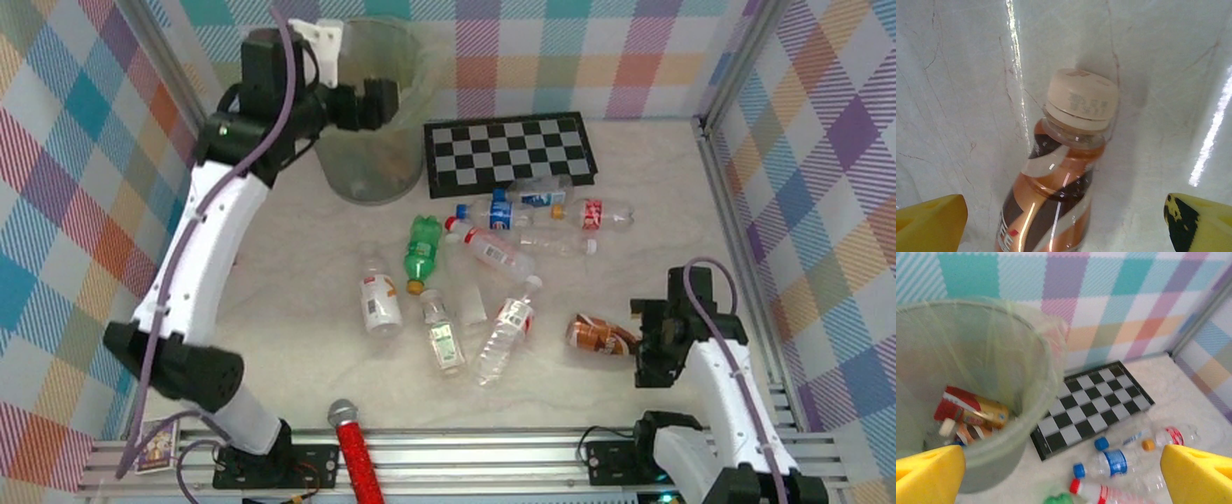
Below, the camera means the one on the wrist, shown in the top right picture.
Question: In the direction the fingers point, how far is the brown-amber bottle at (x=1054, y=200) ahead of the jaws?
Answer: 0.6cm.

